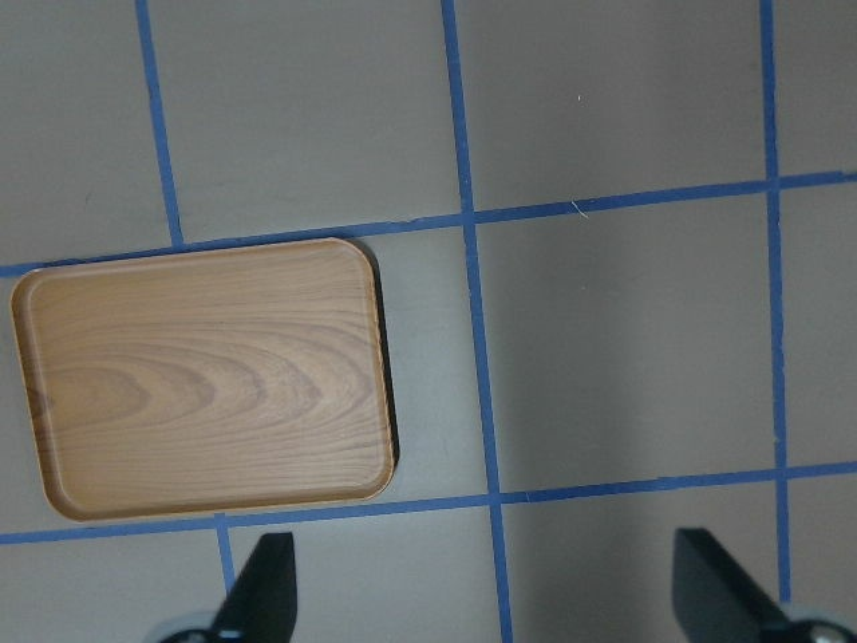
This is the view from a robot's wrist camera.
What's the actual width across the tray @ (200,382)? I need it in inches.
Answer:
8.8
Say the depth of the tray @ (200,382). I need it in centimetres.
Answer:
53.2
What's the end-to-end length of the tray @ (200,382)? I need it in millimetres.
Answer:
318
